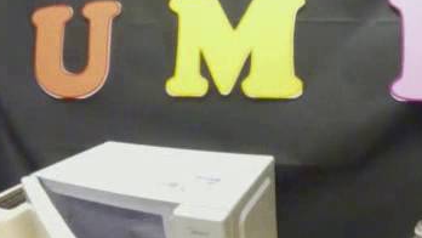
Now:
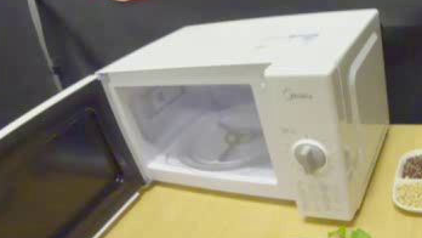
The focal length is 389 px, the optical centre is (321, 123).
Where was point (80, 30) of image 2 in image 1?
[12, 113]
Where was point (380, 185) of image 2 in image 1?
out of view
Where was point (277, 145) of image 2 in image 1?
out of view
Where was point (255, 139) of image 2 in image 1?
out of view
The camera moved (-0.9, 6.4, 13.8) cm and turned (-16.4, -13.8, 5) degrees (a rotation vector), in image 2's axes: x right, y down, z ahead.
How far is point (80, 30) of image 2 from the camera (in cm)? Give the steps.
In image 1: (12, 113)
Lens distortion: too large to triangulate
Depth by eye: about 107.2 cm
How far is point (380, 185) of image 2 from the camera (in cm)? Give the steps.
In image 1: out of view, so can't triangulate
Depth by eye: about 59.9 cm
